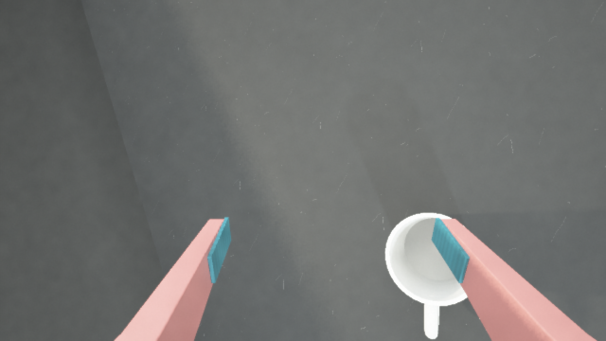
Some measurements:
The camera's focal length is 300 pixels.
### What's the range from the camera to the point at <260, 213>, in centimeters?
42.2 cm

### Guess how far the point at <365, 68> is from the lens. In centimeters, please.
38.6 cm

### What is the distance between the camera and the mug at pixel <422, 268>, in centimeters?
31.7 cm

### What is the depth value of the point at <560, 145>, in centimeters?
28.5 cm

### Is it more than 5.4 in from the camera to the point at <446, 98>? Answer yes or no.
yes

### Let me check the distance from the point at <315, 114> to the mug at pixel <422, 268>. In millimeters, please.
231 mm

